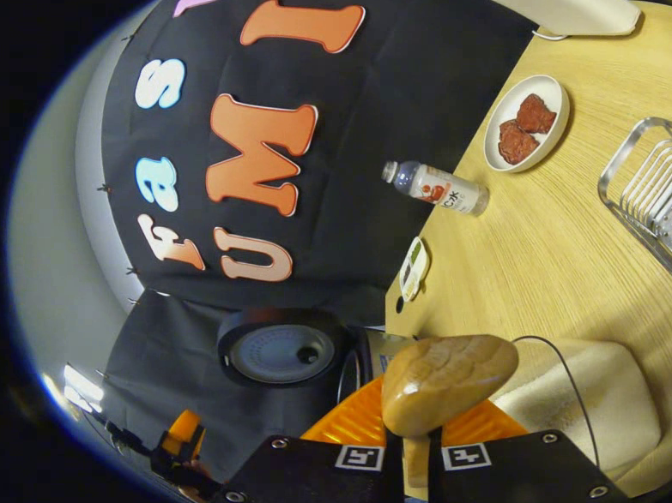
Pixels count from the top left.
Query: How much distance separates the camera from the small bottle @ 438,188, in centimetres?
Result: Roughly 40.7 cm from the viewpoint.
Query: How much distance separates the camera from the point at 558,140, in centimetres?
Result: Roughly 24.5 cm from the viewpoint.
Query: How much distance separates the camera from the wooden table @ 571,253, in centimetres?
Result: Roughly 20.7 cm from the viewpoint.
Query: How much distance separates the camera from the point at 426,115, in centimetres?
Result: Roughly 54.8 cm from the viewpoint.
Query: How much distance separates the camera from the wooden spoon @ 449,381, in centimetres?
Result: Roughly 7.0 cm from the viewpoint.
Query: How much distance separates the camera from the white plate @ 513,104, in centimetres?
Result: Roughly 34.4 cm from the viewpoint.
